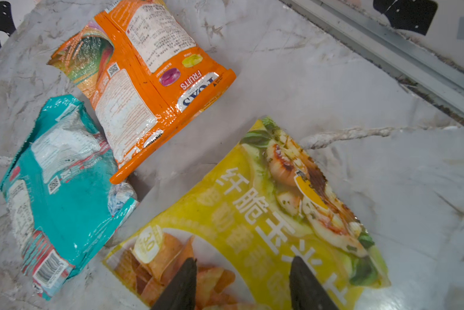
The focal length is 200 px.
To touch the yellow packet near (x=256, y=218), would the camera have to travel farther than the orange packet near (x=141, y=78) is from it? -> no
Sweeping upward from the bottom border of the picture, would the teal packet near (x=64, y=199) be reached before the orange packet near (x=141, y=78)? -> yes
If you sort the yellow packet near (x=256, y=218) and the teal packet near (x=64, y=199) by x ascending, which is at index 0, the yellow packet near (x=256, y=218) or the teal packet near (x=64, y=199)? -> the teal packet
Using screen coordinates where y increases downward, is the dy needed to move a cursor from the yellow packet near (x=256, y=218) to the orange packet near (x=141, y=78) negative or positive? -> negative
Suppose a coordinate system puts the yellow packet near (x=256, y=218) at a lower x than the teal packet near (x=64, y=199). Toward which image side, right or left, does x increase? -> left
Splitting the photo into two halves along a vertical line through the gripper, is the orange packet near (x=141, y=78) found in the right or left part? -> left
